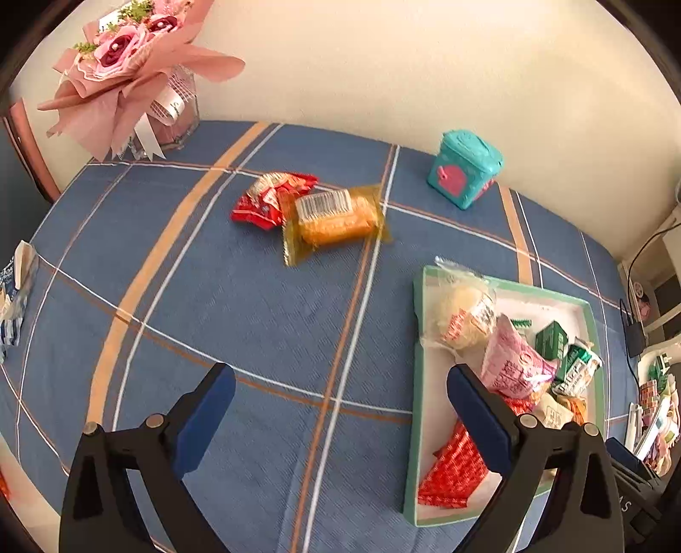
<question>Where along the depth axis is the small red packet at (273, 198), counting from the camera? [cm] A rough figure will do.</question>
<answer>24 centimeters</answer>
<question>Along the optical axis, what's the offset from the tray at (413, 469) to the teal box at (464, 168)? [cm] A rough figure will do.</question>
<answer>11 centimeters</answer>
<question>Which is the more faraway one, pixel (317, 71) or the orange cake packet at (336, 221)?</question>
<answer>pixel (317, 71)</answer>
<question>Pixel (429, 180) and pixel (209, 340): which of them is farther from the lens?</question>
<answer>pixel (429, 180)</answer>
<question>What depth would a depth sensor at the camera report for pixel (420, 322)? [cm] A rough figure will do.</question>
<answer>21 centimeters</answer>
<question>So how far away from us is pixel (414, 380) in this picture? [cm] A rough figure will do.</question>
<answer>21 centimeters</answer>
<question>distance from camera to pixel (544, 408)? [cm] A rough figure will do.</question>
<answer>18 centimeters</answer>
